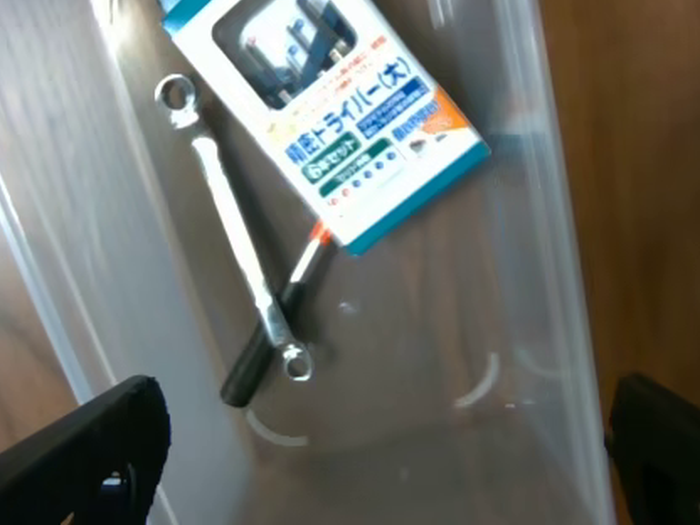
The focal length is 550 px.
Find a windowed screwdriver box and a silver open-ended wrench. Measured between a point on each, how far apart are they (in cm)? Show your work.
Windowed screwdriver box: at (280, 31), depth ≈ 22.6 cm
Silver open-ended wrench: at (175, 86), depth ≈ 26.5 cm
Difference across the image ≈ 5.9 cm
Depth difference = 26.5 − 22.6 = 3.9 cm
Total distance = √(difference across the image² + depth difference²) = √(5.9² + 3.9²) = 7.1 cm
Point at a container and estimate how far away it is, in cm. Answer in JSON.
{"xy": [438, 431], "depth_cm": 32.3}
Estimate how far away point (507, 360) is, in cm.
31.3
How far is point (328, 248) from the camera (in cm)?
29.0
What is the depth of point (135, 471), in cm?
8.5
